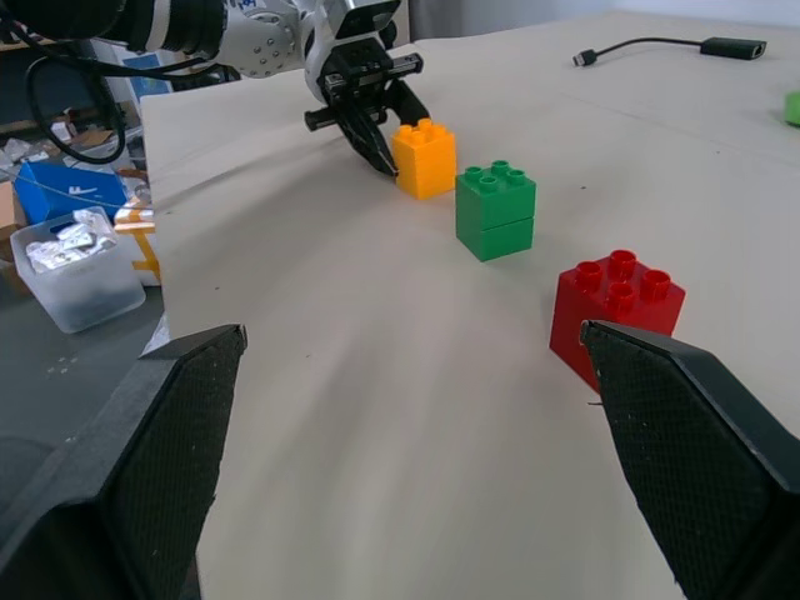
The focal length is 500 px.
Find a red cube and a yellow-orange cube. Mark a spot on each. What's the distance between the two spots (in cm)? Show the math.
Red cube: at (613, 288), depth ≈ 17.0 cm
Yellow-orange cube: at (423, 149), depth ≈ 30.7 cm
Difference in the image plane ≈ 10.5 cm
Depth difference = 30.7 - 17.0 = 13.7 cm
Total distance = √(difference in the image plane² + depth difference²) = √(10.5² + 13.7²) = 17.3 cm
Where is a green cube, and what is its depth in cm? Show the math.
Pixel: (495, 196)
Opposite edges: (496, 161), (496, 256)
Size in pixels = 256 - 161 = 95 px
Physical size ≈ 4.9 cm
Distance from the camera = focal length × physical size / size in pixels = 500 × 4.9 / 95 = 25.8 cm
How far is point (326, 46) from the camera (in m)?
0.35
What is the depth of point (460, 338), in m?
0.21
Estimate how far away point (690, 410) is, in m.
0.07
